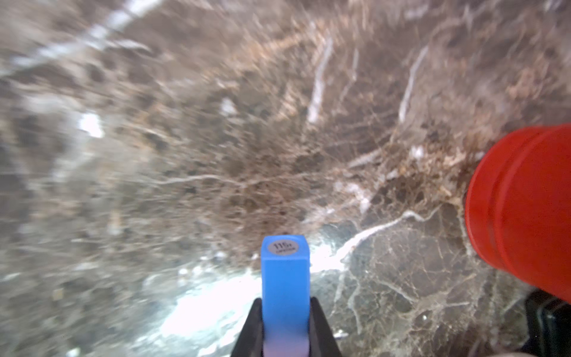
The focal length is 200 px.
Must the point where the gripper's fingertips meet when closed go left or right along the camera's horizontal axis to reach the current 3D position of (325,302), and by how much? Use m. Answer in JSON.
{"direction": "right", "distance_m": 0.026}

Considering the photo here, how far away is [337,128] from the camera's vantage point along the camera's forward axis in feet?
0.376

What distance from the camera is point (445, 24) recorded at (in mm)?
115

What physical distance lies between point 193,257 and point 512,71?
0.217m

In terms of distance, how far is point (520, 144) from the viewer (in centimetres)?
11.3

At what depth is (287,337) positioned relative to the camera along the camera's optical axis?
78 mm

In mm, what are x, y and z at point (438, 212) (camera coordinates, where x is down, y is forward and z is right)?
(20, 127, 98)

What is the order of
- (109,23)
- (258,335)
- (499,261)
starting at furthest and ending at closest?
1. (499,261)
2. (109,23)
3. (258,335)

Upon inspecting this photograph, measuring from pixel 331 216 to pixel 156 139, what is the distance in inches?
4.11

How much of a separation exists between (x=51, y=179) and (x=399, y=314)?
0.215m

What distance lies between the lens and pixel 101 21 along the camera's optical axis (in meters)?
0.096

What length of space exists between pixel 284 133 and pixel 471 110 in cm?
11.6

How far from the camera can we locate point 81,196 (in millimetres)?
104

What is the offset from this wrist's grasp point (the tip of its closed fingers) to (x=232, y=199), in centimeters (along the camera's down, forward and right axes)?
(-4.0, 1.7, -2.9)

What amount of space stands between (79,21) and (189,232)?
10.9 cm

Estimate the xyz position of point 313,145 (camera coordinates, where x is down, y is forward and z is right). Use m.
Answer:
(-0.018, 0.114, 0.017)

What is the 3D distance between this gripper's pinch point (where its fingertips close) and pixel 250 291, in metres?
0.034

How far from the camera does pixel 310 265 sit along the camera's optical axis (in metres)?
0.122

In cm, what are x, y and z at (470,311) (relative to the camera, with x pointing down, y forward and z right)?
(8.5, 13.9, 13.0)

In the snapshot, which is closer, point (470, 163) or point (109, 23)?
point (109, 23)

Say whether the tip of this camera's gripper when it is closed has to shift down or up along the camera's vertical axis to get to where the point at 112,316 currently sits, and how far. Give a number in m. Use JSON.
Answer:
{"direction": "down", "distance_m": 0.022}

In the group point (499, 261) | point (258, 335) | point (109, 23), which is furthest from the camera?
point (499, 261)

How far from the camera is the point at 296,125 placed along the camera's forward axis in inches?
4.40

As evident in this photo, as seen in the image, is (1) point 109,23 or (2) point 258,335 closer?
(2) point 258,335

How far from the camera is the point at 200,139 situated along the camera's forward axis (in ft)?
0.352

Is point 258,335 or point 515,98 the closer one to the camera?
point 258,335

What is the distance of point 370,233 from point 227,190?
0.292ft
